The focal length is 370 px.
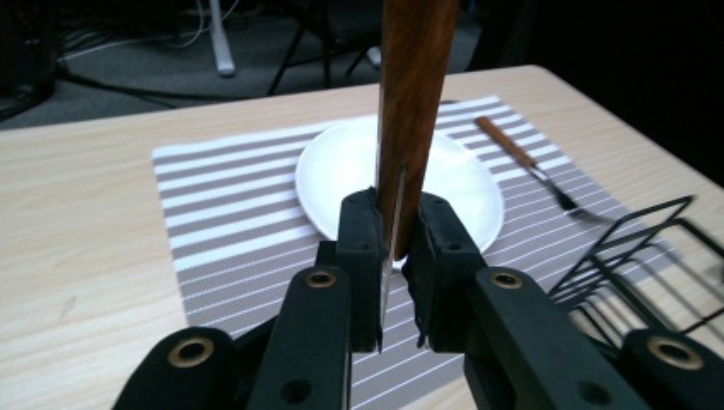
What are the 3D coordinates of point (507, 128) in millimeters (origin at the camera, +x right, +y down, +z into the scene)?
(190, -100, 483)

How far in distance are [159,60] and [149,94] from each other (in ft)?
0.924

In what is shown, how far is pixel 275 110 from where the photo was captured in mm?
441

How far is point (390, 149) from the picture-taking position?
0.081m

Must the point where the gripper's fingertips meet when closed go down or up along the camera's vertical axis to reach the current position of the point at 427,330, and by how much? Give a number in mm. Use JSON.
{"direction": "down", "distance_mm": 21}

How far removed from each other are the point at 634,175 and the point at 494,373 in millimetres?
502

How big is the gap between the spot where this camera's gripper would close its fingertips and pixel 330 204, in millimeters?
230

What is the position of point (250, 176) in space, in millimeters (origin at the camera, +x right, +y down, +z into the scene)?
(-108, -28, 359)

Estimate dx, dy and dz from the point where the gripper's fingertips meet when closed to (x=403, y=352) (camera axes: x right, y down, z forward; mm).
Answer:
(20, 98, 150)

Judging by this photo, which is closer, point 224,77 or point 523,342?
point 523,342

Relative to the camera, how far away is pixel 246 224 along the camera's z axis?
0.320 m

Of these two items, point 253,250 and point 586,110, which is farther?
point 586,110

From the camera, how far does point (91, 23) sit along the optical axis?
1.795 metres

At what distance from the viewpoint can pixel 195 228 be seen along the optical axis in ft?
1.017

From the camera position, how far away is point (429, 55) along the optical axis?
0.218ft

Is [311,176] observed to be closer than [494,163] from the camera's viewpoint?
Yes

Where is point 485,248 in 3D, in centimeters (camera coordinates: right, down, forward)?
(10.5, 3.7, 31.6)

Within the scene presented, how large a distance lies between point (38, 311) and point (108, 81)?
5.292 ft

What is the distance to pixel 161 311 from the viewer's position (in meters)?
0.258

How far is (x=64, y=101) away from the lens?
4.557 feet

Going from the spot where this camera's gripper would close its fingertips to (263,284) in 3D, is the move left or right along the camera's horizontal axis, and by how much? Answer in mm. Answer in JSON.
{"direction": "left", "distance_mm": 85}

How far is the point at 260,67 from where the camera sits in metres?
1.742

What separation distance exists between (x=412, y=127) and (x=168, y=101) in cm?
165.3

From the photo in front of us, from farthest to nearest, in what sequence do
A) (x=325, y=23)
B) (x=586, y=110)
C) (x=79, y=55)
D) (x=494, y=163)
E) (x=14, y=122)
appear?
(x=79, y=55), (x=14, y=122), (x=325, y=23), (x=586, y=110), (x=494, y=163)

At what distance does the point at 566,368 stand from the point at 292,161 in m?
0.352

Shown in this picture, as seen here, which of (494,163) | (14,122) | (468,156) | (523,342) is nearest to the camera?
(523,342)

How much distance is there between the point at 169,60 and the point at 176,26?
0.287 m
